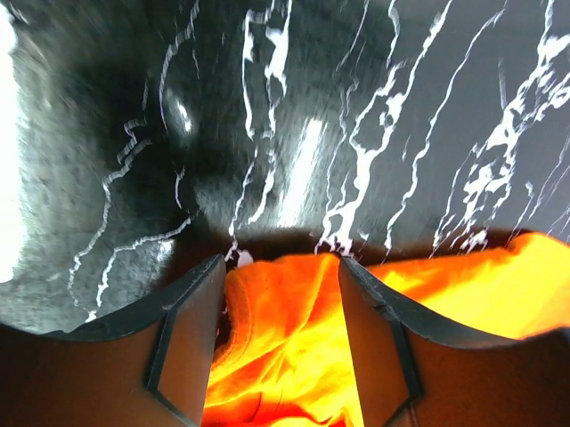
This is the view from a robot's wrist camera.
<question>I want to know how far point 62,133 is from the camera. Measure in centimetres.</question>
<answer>11.4 cm</answer>
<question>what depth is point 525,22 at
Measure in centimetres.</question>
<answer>17.3 cm</answer>
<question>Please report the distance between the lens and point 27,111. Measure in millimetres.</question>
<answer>107 mm</answer>
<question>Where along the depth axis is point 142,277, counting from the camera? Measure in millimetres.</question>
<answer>153 mm</answer>
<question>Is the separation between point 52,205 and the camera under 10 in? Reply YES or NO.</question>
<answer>YES</answer>
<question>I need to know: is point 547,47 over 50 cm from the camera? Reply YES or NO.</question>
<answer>NO</answer>
